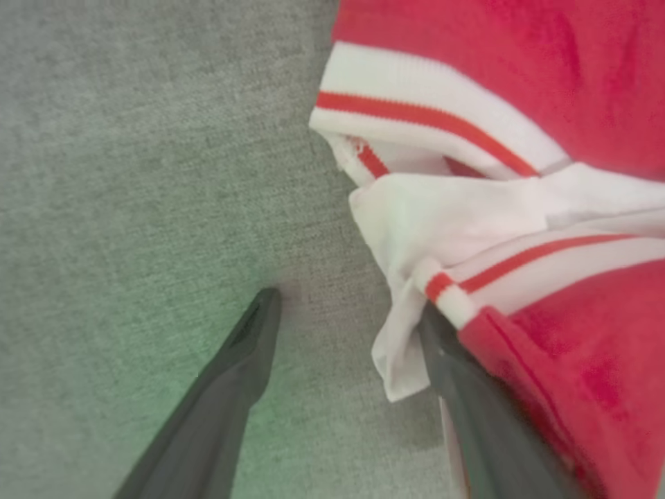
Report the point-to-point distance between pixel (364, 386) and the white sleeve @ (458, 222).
~5.7 centimetres.
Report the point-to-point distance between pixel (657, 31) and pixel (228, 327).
~14.2 centimetres.
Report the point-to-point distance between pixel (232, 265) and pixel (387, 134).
~5.3 centimetres.
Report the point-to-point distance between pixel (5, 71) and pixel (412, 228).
~10.5 centimetres.
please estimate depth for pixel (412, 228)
~8.4 centimetres.
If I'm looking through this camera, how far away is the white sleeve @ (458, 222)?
~8.6 centimetres.
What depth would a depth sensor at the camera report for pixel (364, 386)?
~10.3 centimetres.
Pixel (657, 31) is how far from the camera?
~8.3 centimetres.
